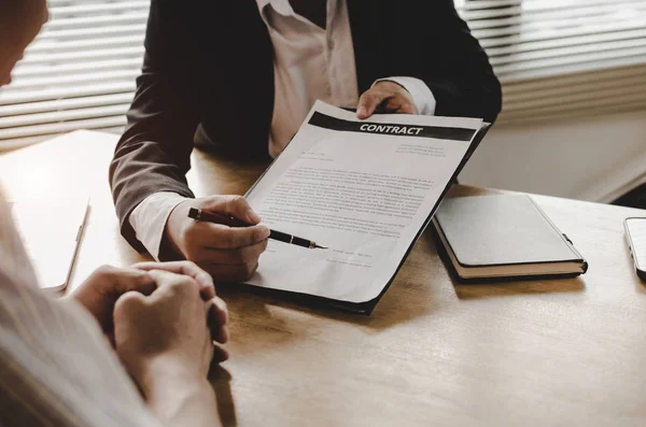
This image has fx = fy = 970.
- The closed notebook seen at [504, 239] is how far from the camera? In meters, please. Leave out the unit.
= 1.085
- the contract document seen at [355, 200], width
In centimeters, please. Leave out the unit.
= 18.7
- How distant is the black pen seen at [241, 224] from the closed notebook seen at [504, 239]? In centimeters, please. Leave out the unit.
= 29.3
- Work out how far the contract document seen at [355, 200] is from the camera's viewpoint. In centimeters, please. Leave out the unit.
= 111.0
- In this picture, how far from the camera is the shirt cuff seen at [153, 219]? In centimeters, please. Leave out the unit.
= 110.8
